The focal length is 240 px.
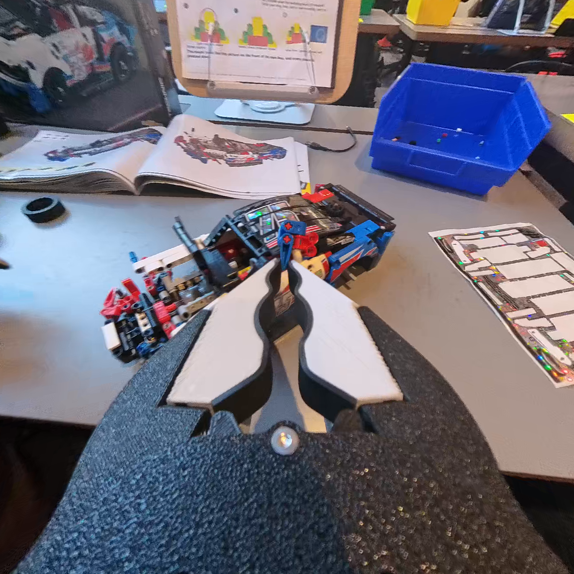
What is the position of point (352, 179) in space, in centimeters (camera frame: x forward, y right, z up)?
(40.7, 11.1, 18.2)

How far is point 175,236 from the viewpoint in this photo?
31.0 cm

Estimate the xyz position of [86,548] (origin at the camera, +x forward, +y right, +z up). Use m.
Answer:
(0.038, -0.032, -0.041)

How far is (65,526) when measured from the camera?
0.043 m

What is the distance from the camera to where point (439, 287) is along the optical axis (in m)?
0.270

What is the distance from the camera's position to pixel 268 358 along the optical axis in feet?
0.247

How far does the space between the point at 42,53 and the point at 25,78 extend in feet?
0.232

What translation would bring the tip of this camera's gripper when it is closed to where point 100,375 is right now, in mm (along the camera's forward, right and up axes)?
(50, -157, -89)

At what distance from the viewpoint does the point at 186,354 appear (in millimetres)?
76

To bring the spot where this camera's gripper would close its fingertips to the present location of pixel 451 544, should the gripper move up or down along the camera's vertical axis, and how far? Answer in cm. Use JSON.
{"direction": "down", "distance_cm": 5.6}

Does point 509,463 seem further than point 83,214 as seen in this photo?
No

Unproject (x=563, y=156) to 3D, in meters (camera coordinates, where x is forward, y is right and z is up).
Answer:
(0.385, 0.442, 0.208)

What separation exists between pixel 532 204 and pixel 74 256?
25.40 inches

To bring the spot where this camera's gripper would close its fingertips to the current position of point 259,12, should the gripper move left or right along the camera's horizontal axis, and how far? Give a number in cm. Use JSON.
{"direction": "left", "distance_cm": 4.9}

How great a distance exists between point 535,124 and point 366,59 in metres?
1.746

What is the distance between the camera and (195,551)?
1.50 inches

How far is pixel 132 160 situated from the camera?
1.208 ft

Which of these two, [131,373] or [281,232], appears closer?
[281,232]

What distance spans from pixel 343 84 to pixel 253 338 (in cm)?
58.0

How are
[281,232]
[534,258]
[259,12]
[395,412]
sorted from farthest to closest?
[259,12]
[534,258]
[281,232]
[395,412]

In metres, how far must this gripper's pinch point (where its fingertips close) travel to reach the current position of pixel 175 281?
0.123

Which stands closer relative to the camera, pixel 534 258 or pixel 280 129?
pixel 534 258

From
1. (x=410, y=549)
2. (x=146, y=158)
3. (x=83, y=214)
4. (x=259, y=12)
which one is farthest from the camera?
(x=259, y=12)

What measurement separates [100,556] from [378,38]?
7.046 feet

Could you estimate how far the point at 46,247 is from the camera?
0.956ft

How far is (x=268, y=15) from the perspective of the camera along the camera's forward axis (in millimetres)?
429

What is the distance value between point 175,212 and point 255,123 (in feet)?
1.126
